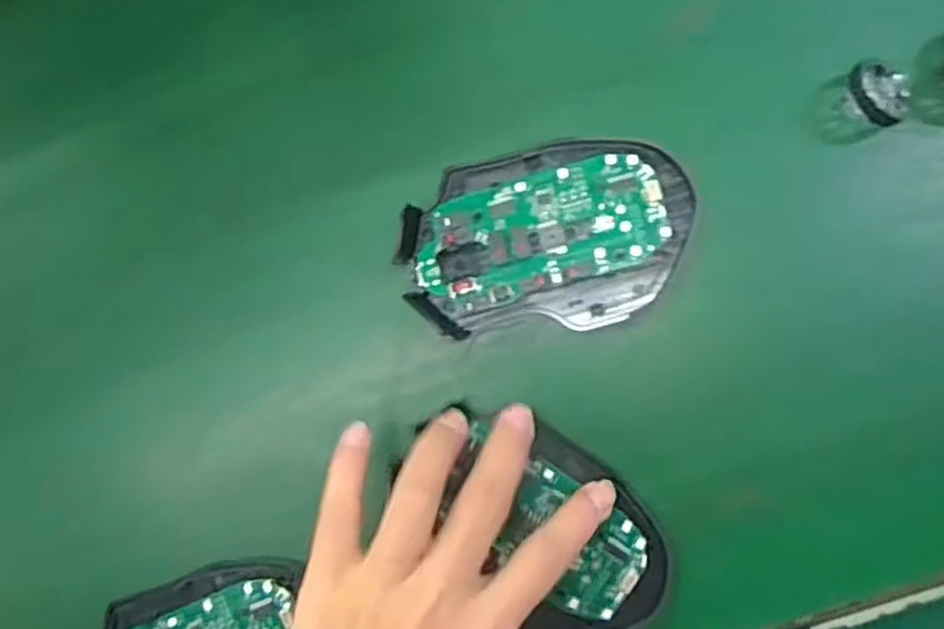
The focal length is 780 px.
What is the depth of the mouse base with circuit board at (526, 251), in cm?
31.2
